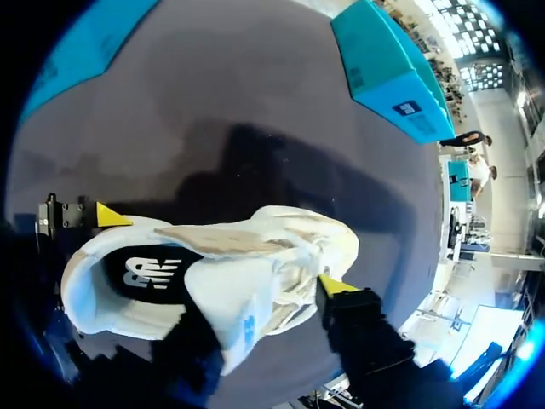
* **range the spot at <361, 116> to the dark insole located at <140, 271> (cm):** 39.3
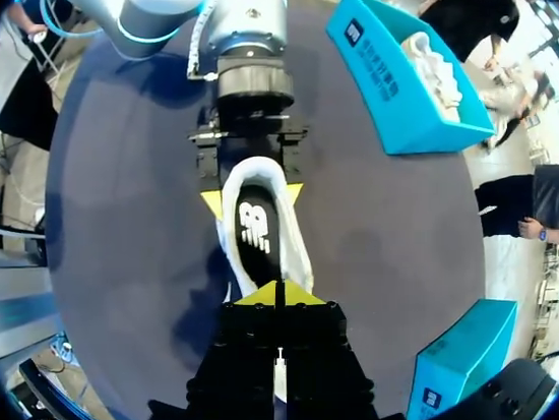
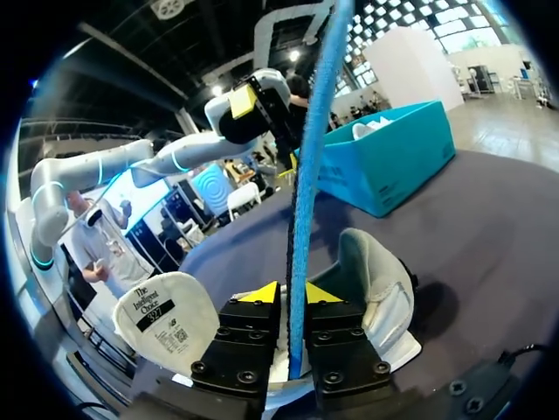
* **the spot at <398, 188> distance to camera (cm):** 28.2
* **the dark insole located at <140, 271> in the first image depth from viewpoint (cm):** 11.0
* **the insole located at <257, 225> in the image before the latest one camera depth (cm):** 24.6
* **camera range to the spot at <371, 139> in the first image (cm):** 29.6
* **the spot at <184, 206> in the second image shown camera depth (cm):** 26.7
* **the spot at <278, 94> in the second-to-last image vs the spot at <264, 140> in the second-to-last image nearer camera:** spot at <278, 94> in the second-to-last image
